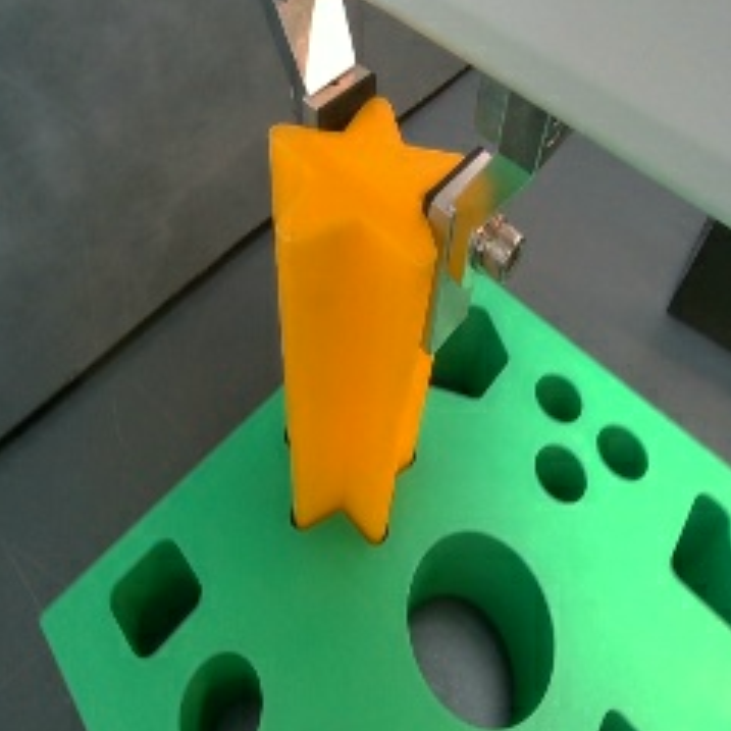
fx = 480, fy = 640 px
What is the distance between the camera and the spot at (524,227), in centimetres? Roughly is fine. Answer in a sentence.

The spot at (524,227) has a depth from the camera of 37 cm.

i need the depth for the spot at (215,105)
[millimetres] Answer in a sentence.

The range from the camera to the spot at (215,105) is 326 mm.

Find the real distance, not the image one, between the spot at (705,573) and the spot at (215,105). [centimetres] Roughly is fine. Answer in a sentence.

From the spot at (705,573) to the spot at (215,105) it is 34 cm.

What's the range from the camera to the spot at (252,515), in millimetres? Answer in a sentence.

Relative to the camera, the spot at (252,515) sits at a depth of 178 mm.

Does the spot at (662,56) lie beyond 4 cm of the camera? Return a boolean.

true

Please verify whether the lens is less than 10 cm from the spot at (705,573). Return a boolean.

false

